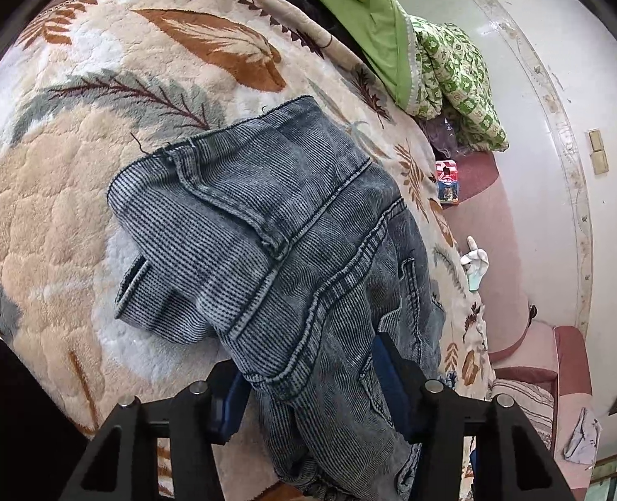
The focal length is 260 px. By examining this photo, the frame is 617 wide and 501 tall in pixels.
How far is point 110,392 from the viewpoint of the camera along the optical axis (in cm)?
7.2

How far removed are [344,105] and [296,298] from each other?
0.311 m

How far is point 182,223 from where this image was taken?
0.270 feet

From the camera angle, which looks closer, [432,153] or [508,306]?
[432,153]

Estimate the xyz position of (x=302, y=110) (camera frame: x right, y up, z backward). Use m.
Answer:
(-0.005, 0.090, -0.146)

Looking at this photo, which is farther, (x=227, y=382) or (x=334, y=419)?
(x=334, y=419)

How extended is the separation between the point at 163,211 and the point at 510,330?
3.466 ft

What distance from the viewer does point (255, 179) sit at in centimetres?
11.1

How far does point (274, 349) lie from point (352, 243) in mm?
71

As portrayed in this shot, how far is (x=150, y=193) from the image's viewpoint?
7.9 cm

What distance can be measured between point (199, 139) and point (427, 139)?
604 mm

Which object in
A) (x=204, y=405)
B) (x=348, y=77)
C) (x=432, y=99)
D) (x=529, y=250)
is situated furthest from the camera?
(x=529, y=250)

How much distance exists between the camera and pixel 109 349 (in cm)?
7.8

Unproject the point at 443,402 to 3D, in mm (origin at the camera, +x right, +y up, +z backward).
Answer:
(42, -46, -60)

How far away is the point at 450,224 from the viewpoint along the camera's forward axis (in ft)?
2.066

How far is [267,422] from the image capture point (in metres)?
0.092

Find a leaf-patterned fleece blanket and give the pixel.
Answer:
[88,174]

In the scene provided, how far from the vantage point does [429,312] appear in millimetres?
225
